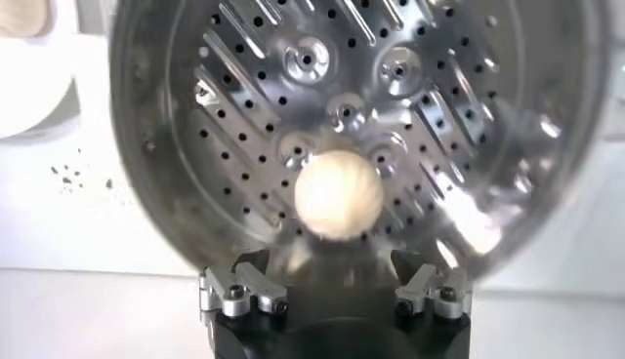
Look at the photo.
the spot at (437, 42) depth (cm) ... 24.9
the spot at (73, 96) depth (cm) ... 38.5
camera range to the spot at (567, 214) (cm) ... 52.2
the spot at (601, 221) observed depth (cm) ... 53.3
